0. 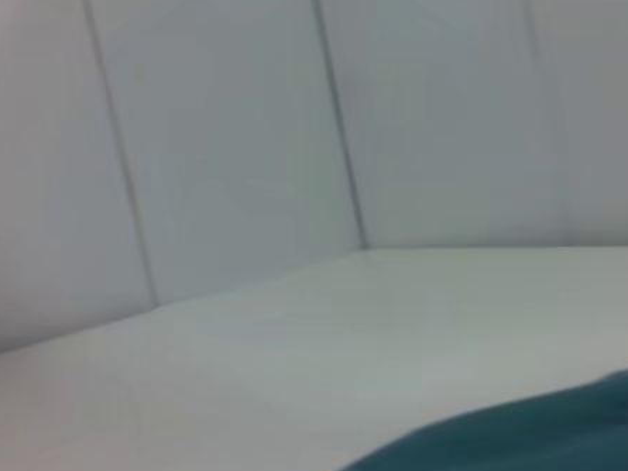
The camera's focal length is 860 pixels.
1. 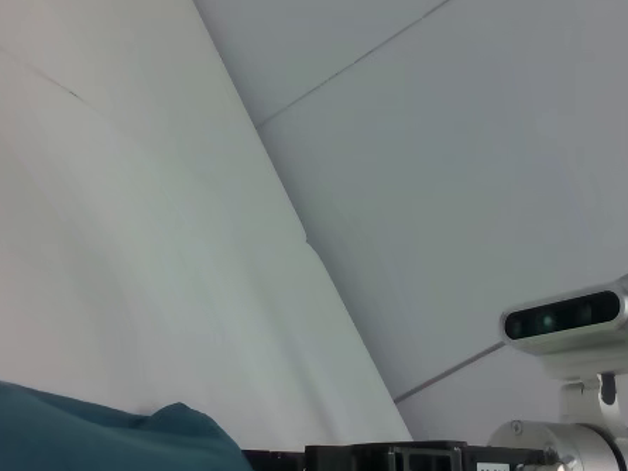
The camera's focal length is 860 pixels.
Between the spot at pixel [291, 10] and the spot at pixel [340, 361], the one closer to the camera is the spot at pixel [340, 361].
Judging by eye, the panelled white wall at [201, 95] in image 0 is 127.2 cm from the camera.
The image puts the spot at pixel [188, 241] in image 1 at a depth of 62.1 cm.
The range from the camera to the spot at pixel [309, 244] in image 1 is 102.4 cm.
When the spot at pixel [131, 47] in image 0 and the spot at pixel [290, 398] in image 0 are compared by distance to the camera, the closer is the spot at pixel [290, 398] in image 0.
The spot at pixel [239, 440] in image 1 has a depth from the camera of 50.9 cm.
